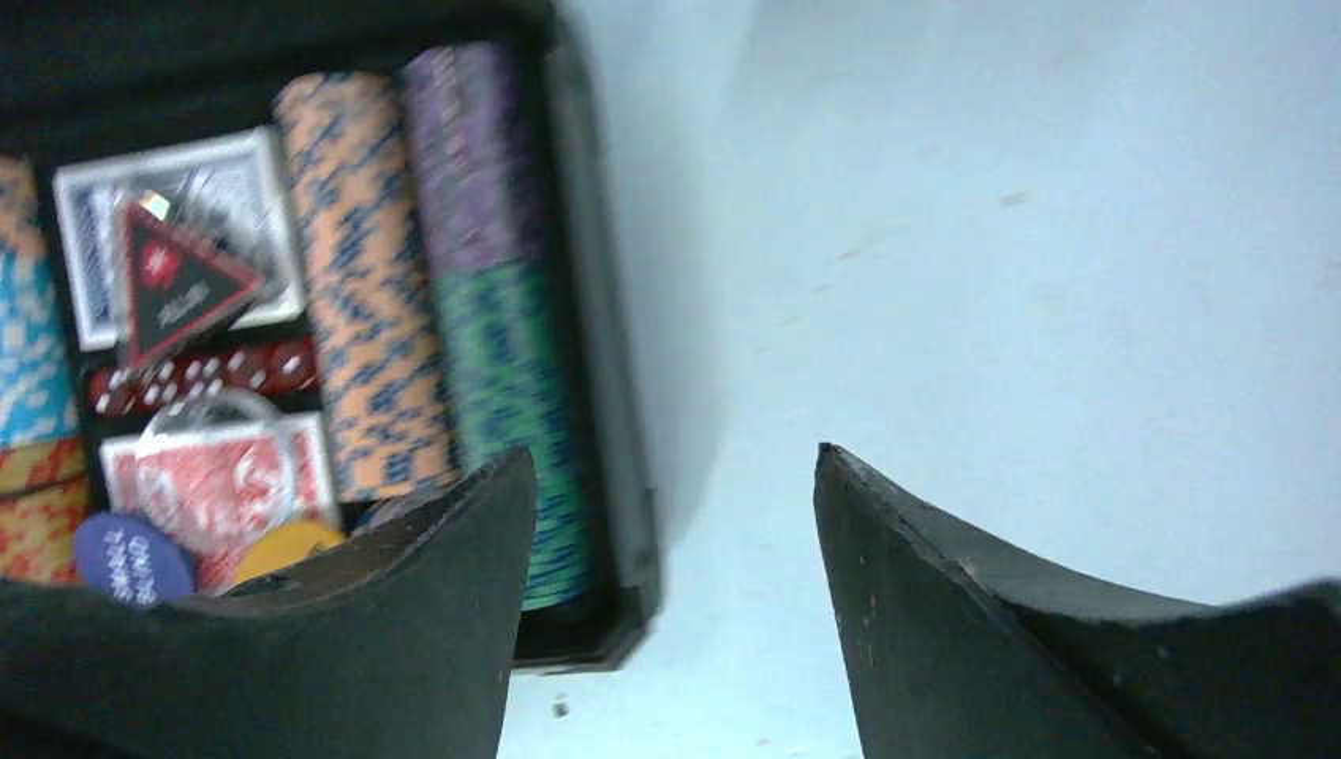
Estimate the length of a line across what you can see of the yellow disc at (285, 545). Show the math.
Actual span ~ 3.7 cm
Edges: (237, 566), (330, 526)
Span in pixels = sqrt((330 - 237)**2 + (566 - 526)**2) = 101 px
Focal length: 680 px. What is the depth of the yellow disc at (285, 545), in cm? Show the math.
Distance from the camera = focal length * actual span / span in pixels = 680 * 3.7 / 101 = 24.9 cm
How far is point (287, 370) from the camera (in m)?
0.245
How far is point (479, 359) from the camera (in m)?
0.212
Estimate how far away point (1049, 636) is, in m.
0.055
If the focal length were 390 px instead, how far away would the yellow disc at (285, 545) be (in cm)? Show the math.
Distance from the camera = focal length * actual span / span in pixels = 390 * 3.7 / 101 = 14.3 cm
